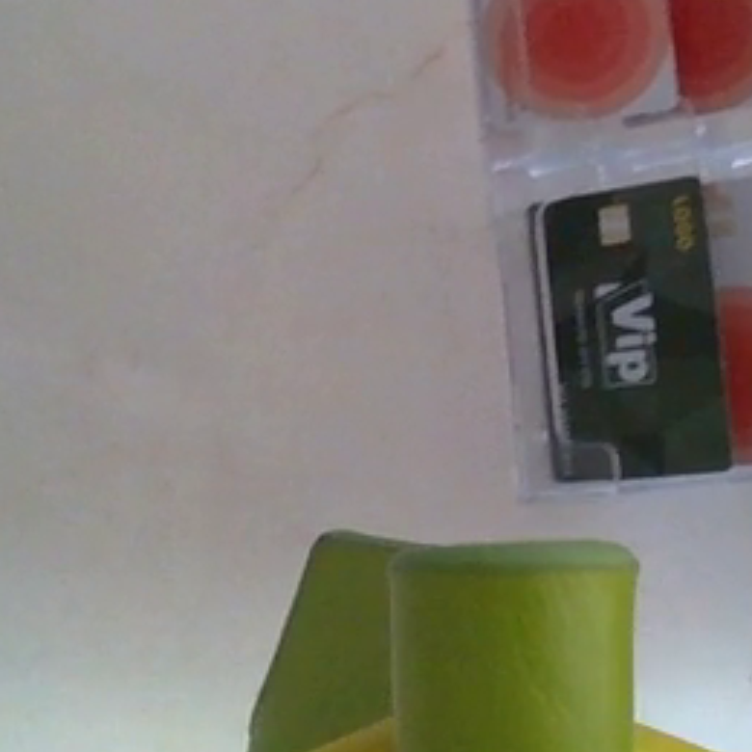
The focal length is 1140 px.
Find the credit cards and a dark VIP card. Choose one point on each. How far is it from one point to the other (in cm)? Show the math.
Credit cards: pixel (730, 21), depth: about 34.3 cm
Dark VIP card: pixel (637, 328), depth: about 33.1 cm
Difference across the image: about 9.7 cm
Depth difference = 34.3 - 33.1 = 1.2 cm
Total distance = sqrt(difference across the image^2 + depth difference^2) = sqrt(9.7^2 + 1.2^2) = 9.8 cm
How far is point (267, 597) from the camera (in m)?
0.252
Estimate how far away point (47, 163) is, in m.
0.221
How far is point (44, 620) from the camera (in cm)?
20.9
